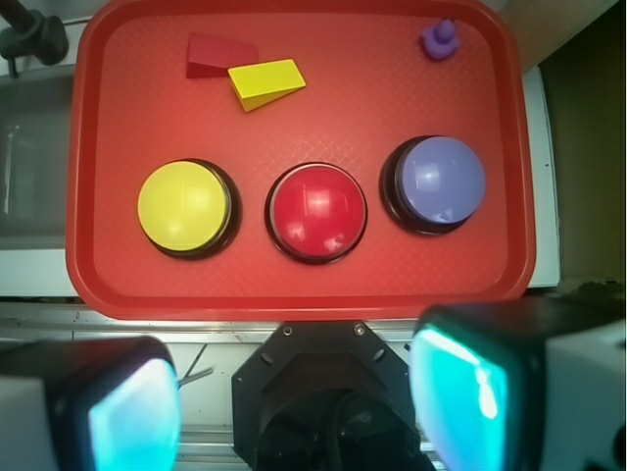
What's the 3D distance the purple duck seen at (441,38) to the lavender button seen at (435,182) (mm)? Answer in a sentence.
Going straight from the purple duck seen at (441,38) to the lavender button seen at (435,182) covers 140 millimeters.
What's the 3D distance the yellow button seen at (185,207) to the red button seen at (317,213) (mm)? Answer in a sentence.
Going straight from the yellow button seen at (185,207) to the red button seen at (317,213) covers 104 millimeters.
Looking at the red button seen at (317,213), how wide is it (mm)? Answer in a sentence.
The estimated width of the red button seen at (317,213) is 82 millimeters.
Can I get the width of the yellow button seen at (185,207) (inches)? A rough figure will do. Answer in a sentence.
The real-world width of the yellow button seen at (185,207) is close to 3 inches.
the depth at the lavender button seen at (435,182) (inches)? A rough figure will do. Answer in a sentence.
Looking through the camera, the lavender button seen at (435,182) is about 10 inches away.
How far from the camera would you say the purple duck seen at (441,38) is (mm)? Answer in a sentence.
From where the picture was taken, the purple duck seen at (441,38) is about 282 millimeters away.
